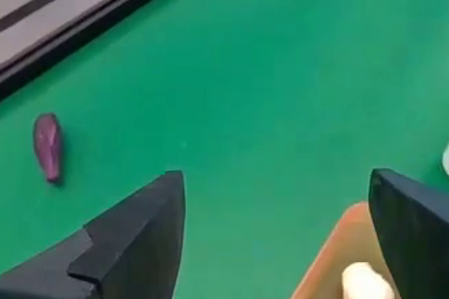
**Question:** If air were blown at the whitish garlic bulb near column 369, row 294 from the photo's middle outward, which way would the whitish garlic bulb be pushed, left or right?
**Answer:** Right.

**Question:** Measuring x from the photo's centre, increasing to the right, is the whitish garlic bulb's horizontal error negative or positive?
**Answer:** Positive.

